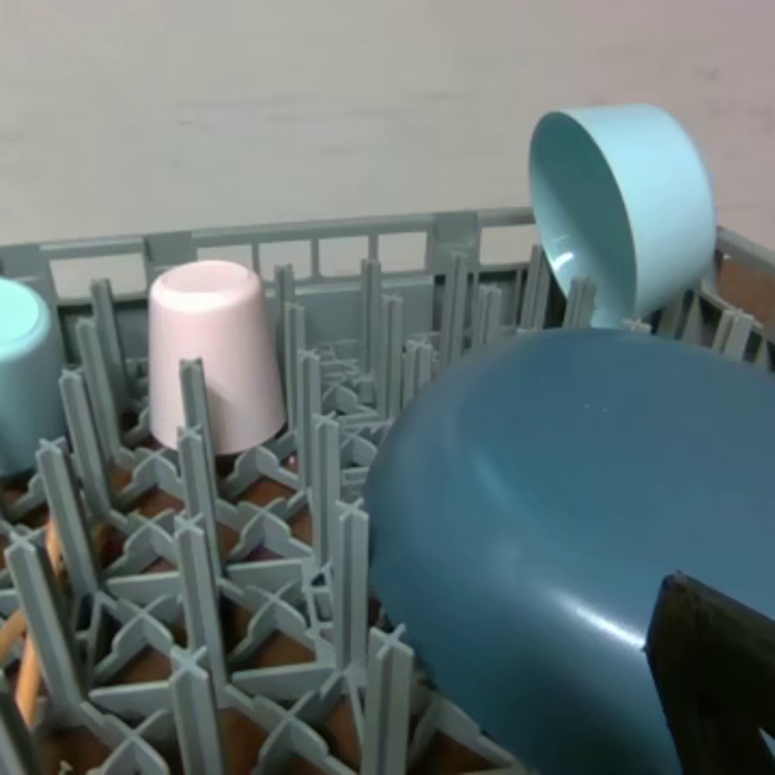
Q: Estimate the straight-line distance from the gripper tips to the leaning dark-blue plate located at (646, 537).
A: 14 cm
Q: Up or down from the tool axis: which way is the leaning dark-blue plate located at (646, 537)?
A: down
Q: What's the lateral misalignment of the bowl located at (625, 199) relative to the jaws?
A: 14 cm to the right
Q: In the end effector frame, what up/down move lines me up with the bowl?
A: 2 cm up
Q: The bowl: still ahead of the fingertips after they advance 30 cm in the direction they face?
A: no
